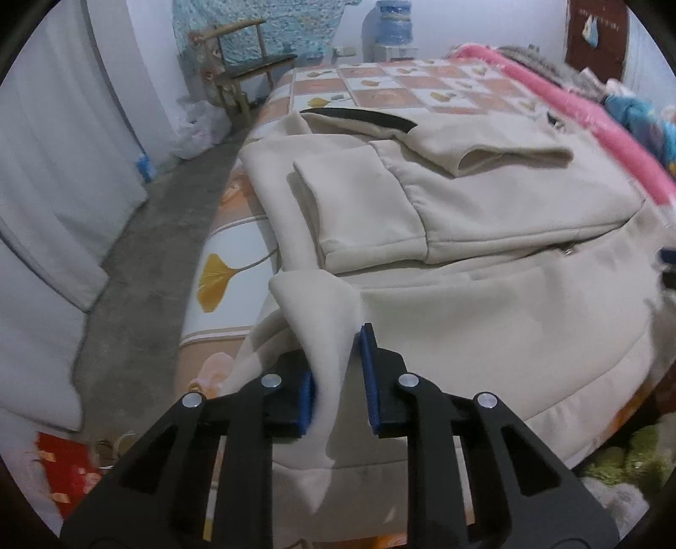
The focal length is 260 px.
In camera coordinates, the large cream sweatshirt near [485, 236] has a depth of 14.5 cm.
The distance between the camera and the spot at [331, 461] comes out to 9.3 cm.
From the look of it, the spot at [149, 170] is 121.0 cm from the camera.
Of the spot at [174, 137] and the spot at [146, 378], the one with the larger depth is the spot at [174, 137].
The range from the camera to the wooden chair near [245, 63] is 116.1 cm.
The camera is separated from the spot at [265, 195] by 18.3 cm.
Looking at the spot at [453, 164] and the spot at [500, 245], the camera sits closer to the spot at [500, 245].
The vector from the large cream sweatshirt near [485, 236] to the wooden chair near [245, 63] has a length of 176.2 cm.
